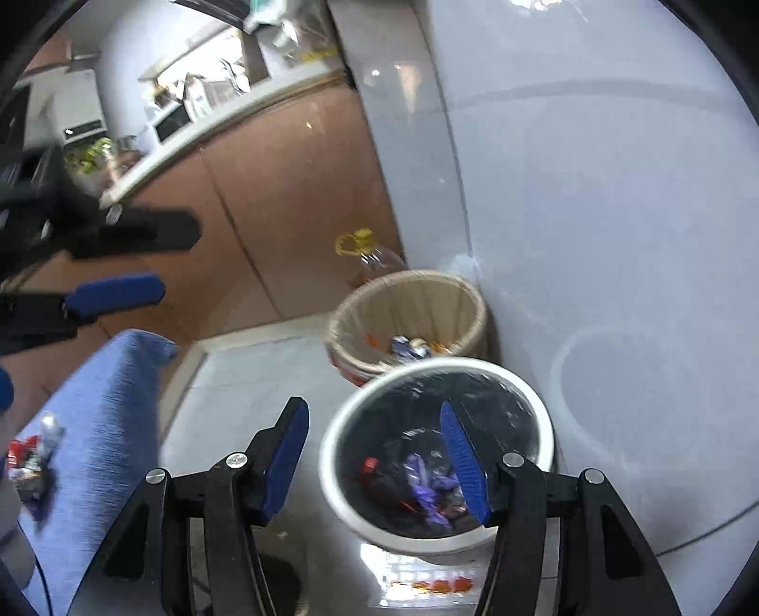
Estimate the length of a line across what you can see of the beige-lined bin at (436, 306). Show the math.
Physical size ≈ 27.9 cm
Edge pixels: (325, 340), (485, 306)
Size in pixels = √((485 − 325)² + (340 − 306)²) = 164 px
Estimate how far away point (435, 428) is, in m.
0.408
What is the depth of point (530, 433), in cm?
26.8
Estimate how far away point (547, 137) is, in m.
0.147
